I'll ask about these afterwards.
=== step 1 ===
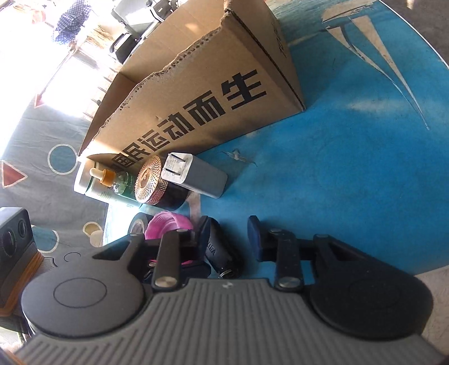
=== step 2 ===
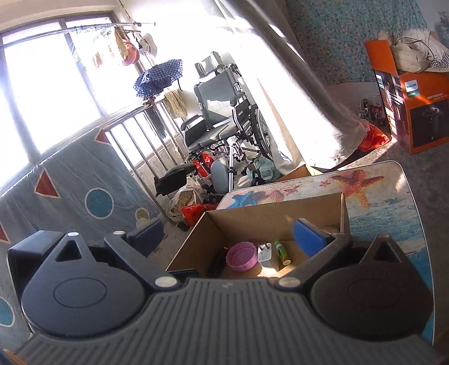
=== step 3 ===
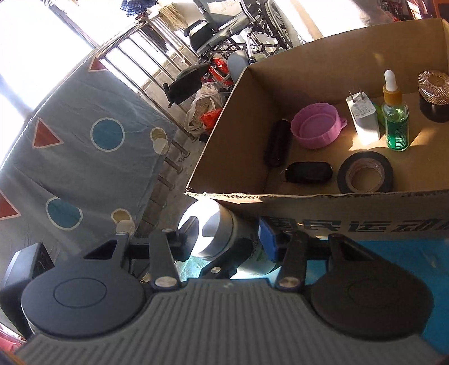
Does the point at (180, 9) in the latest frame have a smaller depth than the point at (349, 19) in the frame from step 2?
no
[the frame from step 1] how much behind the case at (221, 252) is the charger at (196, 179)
32 millimeters
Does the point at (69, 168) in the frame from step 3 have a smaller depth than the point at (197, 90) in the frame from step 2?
yes
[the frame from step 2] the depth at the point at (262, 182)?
1504 millimeters
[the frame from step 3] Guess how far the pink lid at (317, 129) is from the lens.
286 millimeters
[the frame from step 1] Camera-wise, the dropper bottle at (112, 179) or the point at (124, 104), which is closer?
the point at (124, 104)
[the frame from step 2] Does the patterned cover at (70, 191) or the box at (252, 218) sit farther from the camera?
the patterned cover
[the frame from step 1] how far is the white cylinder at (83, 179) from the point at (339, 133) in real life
305 millimeters
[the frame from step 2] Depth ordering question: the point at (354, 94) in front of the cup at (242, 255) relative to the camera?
no
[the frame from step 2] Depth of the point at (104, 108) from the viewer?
1672 millimeters
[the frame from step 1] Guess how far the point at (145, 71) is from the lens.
377 millimeters
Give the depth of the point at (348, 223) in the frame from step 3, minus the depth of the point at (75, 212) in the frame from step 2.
-952 millimeters
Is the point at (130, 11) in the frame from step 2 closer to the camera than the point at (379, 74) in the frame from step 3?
no
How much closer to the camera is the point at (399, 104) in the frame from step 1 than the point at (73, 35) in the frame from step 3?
985 millimeters
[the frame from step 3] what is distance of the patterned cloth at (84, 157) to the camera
1014 millimeters
